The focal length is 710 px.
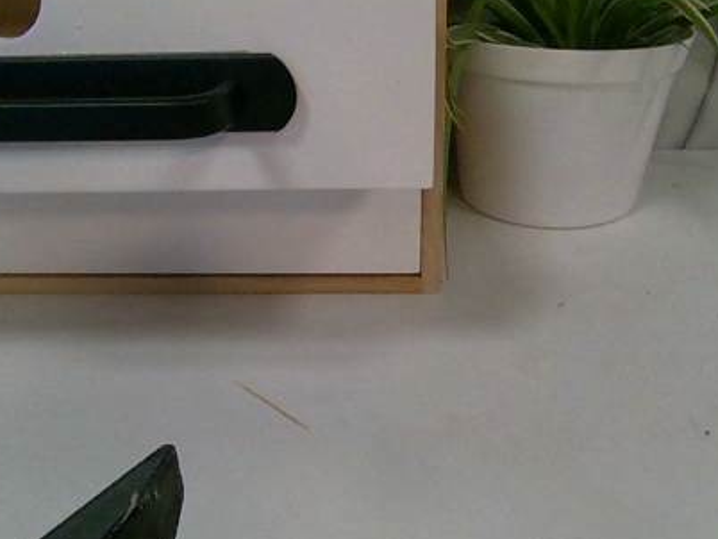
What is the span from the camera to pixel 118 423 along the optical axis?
353mm

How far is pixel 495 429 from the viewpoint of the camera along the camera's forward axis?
0.334m

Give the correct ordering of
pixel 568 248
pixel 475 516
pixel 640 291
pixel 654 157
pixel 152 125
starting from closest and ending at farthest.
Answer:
1. pixel 152 125
2. pixel 475 516
3. pixel 640 291
4. pixel 568 248
5. pixel 654 157

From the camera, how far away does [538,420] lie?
33.8 centimetres

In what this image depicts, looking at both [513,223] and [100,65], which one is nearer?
[100,65]

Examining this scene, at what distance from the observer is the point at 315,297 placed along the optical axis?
1.470ft

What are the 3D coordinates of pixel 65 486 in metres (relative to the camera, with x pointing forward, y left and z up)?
(0.317, 0.130, -0.096)

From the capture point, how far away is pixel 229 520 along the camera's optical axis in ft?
0.965

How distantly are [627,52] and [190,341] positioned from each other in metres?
0.317

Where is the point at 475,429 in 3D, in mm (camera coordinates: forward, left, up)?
(334, -56, -76)

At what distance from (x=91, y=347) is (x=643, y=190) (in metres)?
0.440

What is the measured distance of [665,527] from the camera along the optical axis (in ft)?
0.904

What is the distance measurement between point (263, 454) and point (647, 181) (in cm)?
42.9

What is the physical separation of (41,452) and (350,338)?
167mm

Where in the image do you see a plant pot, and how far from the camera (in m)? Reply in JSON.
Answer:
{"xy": [561, 132], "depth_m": 0.475}

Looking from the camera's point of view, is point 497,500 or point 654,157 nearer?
point 497,500

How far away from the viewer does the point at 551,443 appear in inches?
12.71

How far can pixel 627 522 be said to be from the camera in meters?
0.279
